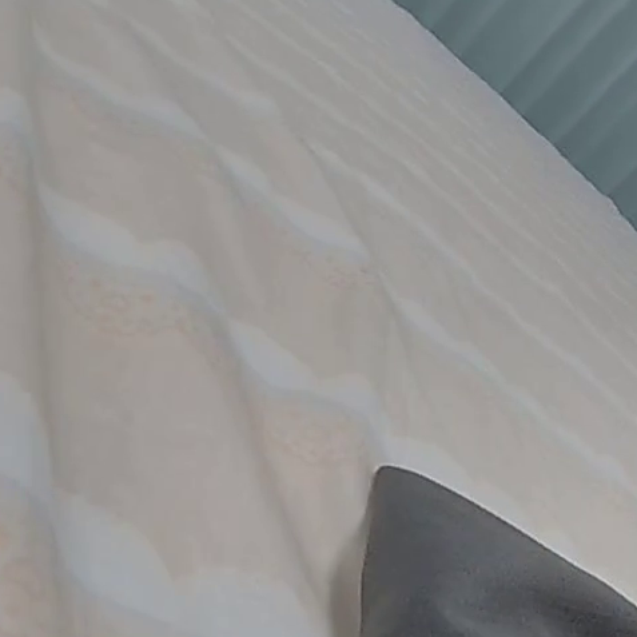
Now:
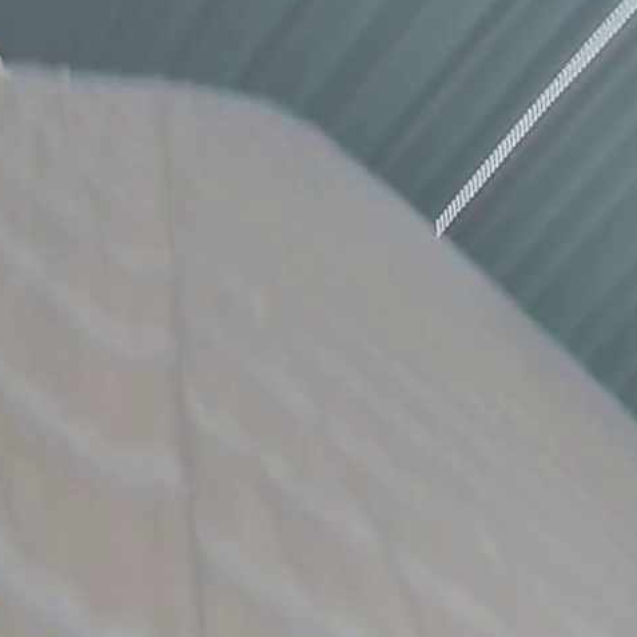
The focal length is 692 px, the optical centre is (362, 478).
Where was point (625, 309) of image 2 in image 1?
[561, 61]
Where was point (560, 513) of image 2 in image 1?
[499, 188]
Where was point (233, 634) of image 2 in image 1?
[76, 123]
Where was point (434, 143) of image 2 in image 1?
out of view
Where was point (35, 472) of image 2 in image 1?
out of view
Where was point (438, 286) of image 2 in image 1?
out of view
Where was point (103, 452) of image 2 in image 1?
out of view
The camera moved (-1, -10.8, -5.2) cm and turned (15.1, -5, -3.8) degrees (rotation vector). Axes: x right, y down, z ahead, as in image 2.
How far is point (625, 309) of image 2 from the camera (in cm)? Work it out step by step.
In image 1: (561, 61)
Lens distortion: too large to triangulate
Depth ≈ 157.0 cm
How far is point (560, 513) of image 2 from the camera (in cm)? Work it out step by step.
In image 1: (499, 188)
Lens distortion: too large to triangulate
Depth ≈ 58.8 cm
